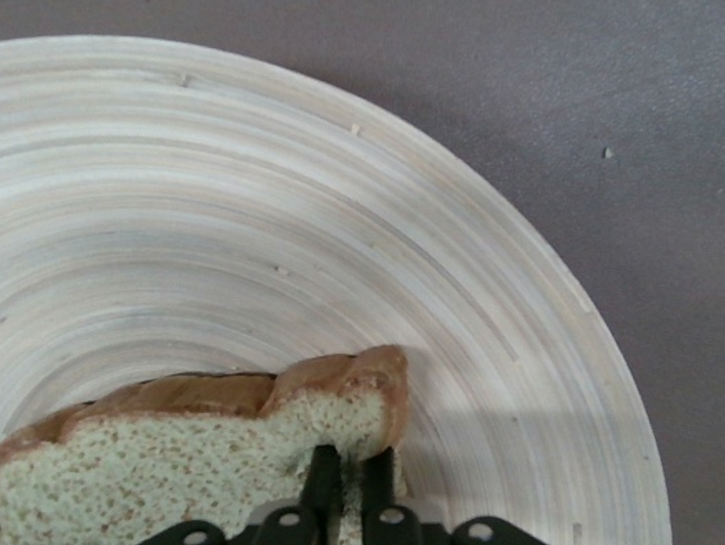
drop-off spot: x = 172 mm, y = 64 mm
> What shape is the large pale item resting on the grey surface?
Round
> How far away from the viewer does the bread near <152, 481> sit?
15.4 centimeters
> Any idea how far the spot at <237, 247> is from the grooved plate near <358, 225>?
3.8 centimeters
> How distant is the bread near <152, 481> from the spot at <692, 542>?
18.0 centimeters
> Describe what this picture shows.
A black gripper is at the edge of a slice of bread with a brown crust, which lies on a pale, round, streaked plate on a grey surface.
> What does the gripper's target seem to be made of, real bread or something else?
Bread, or a foam imitation of it
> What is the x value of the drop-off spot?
The x value of the drop-off spot is 172 mm.
